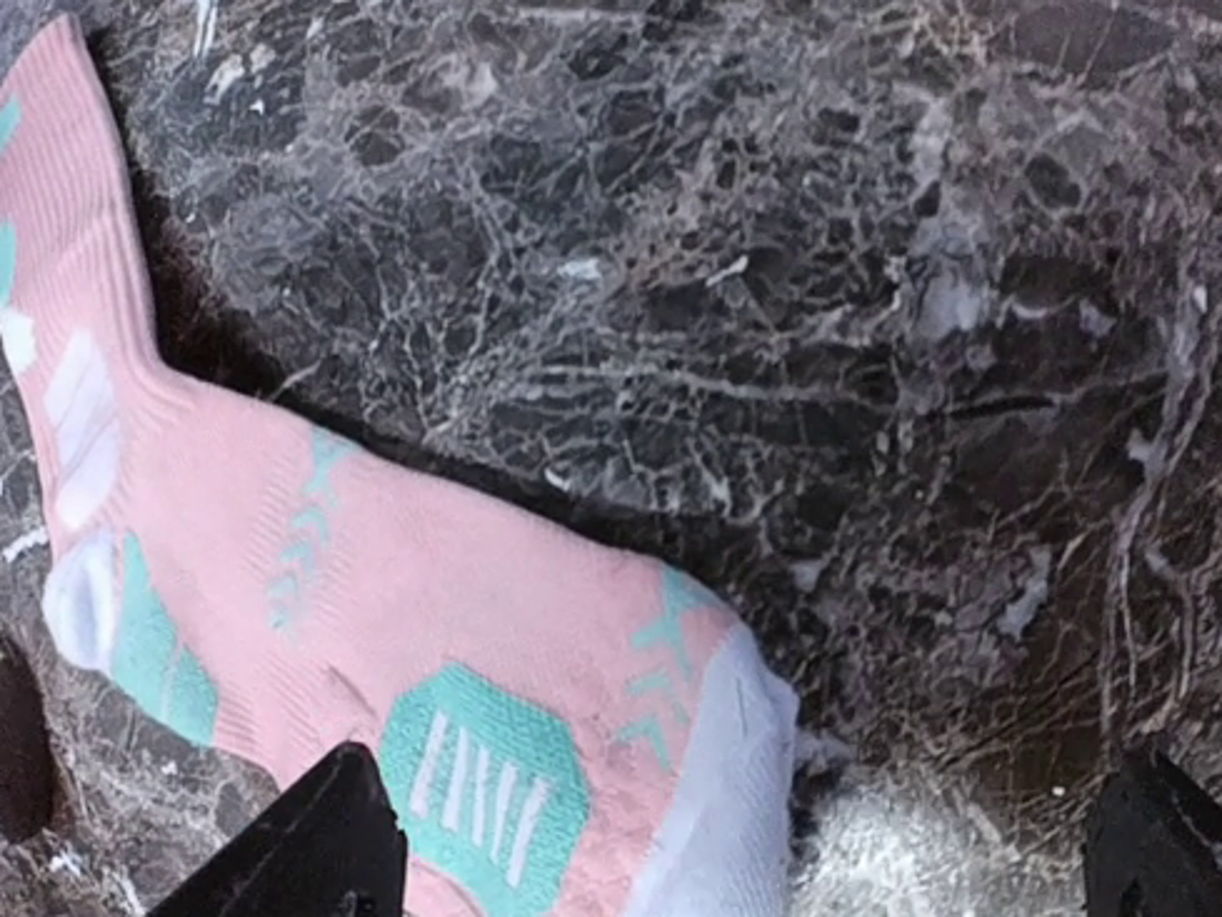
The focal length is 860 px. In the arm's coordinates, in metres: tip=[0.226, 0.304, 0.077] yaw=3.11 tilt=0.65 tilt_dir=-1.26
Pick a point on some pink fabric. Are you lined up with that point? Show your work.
Pink fabric: pixel (441, 575)
Going straight down, the gripper lands at: (844, 683)
Offset right in the image ≈ -0.078 m
Offset up in the image ≈ 0.017 m
Image right, in the arm's axes = (cos(yaw), sin(yaw)) = (cos(3.11), sin(3.11)) = (-1.000, 0.032)
Image up, in the arm's axes = (-sin(yaw), cos(yaw)) = (-0.032, -1.000)
Move = offset right × image right + offset up × image up = -0.078 × (-1.000, 0.032) + 0.017 × (-0.032, -1.000) = (0.077, -0.019) m
Goal = tip + move = (0.226, 0.304) + (0.077, -0.019) = (0.303, 0.285) m
Distance to move = √(0.077² + (-0.019)²) = 0.079 m
Lined up (within 0.02 m)? 0.079 ≥ 0.02, so no
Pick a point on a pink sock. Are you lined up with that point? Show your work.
Pink sock: pixel (573, 718)
Going straight down, the gripper lands at: (844, 683)
Offset right in the image ≈ -0.047 m
Offset up in the image ≈ -0.007 m
Image right, in the arm's axes = (cos(yaw), sin(yaw)) = (cos(3.11), sin(3.11)) = (-1.000, 0.032)
Image up, in the arm's axes = (-sin(yaw), cos(yaw)) = (-0.032, -1.000)
Move = offset right × image right + offset up × image up = -0.047 × (-1.000, 0.032) + (-0.007) × (-0.032, -1.000) = (0.047, 0.005) m
Goal = tip + move = (0.226, 0.304) + (0.047, 0.005) = (0.273, 0.309) m
Distance to move = √(0.047² + 0.005²) = 0.047 m
Lined up (within 0.02 m)? 0.047 ≥ 0.02, so no
